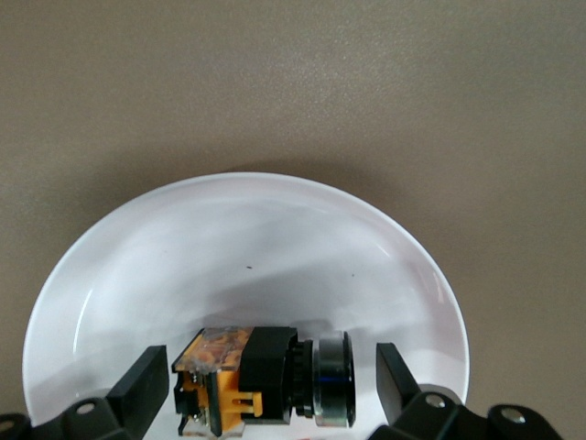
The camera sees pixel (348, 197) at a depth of 13.8 cm.
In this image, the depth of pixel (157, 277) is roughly 15.4 cm.
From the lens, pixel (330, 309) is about 16.2 cm away.
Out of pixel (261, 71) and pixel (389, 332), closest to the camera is pixel (261, 71).
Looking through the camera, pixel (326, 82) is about 14.1 cm away.
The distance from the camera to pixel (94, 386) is 16.0 cm.
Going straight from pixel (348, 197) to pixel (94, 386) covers 14.2 cm.
